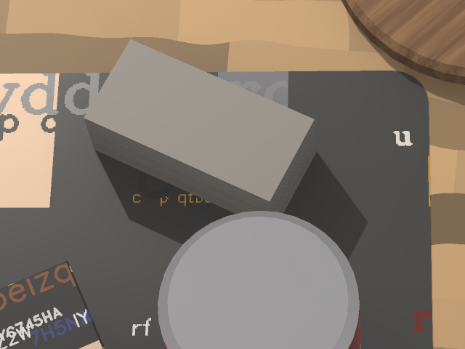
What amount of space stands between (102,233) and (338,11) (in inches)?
5.90

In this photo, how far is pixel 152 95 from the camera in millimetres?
790

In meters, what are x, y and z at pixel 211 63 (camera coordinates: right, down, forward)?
(-0.010, -0.050, 0.832)

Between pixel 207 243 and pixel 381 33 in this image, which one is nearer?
pixel 207 243

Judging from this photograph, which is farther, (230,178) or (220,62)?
(220,62)

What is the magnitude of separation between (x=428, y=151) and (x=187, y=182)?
10.7cm

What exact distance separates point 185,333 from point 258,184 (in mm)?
121

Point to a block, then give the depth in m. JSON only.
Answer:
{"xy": [200, 132], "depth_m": 0.782}

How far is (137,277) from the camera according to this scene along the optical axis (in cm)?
79.3

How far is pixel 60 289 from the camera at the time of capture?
72.2cm

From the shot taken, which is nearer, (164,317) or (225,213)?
(164,317)

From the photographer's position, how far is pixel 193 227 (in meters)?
0.800

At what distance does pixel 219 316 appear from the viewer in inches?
26.23

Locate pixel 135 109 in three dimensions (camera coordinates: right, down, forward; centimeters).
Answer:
(-4.2, -2.8, 78.8)

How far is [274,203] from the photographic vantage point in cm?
77.6

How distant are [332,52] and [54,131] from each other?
0.428 feet

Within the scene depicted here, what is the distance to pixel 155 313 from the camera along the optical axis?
2.577 feet

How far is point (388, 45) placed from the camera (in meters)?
0.817
